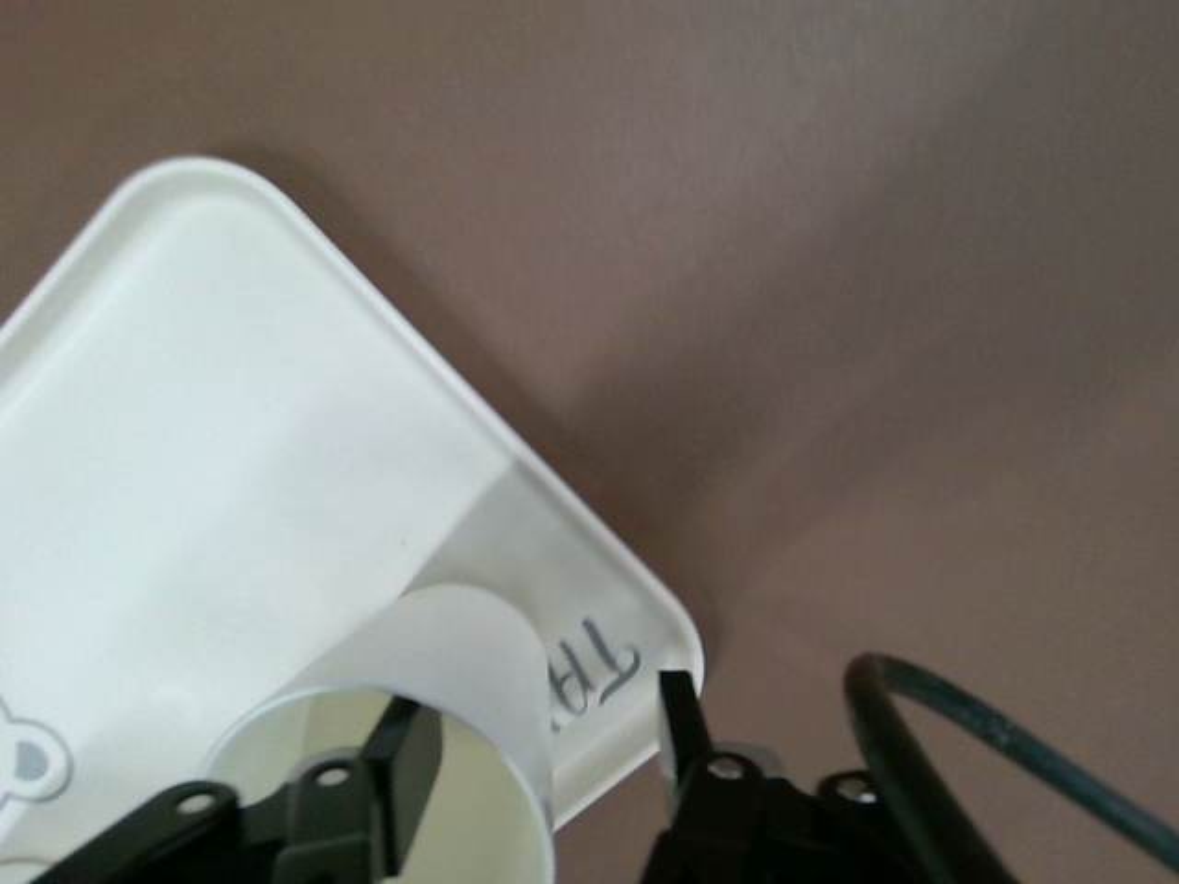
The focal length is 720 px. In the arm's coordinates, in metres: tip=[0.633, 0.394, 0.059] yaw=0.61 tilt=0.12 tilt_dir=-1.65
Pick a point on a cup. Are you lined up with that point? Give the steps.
Cup: pixel (459, 671)
Where the gripper would land: (546, 704)
Offset right in the image ≈ -0.017 m
Offset up in the image ≈ 0.013 m
Image right, in the arm's axes = (cos(yaw), sin(yaw)) = (cos(0.61), sin(0.61)) = (0.820, 0.573)
Image up, in the arm's axes = (-sin(yaw), cos(yaw)) = (-0.573, 0.820)
Move = offset right × image right + offset up × image up = -0.017 × (0.820, 0.573) + 0.013 × (-0.573, 0.820) = (-0.021, 0.001) m
New position = tip + move = (0.633, 0.394) + (-0.021, 0.001) = (0.612, 0.395) m
Length of the move = √((-0.021)² + 0.001²) = 0.021 m
Lined up (within 0.02 m)? 0.021 ≥ 0.02, so no
